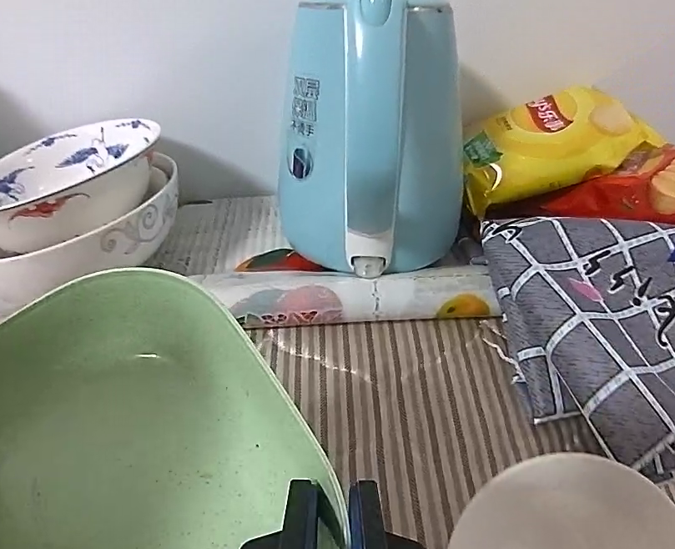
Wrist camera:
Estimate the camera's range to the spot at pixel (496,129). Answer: The spot at pixel (496,129) sits about 16.8 in away.
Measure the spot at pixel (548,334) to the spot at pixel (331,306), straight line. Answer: The distance is about 5.5 in.
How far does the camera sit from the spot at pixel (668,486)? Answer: Its depth is about 9.6 in.
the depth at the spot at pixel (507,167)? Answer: 15.5 in.
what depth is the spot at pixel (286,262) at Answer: It's about 16.2 in away.
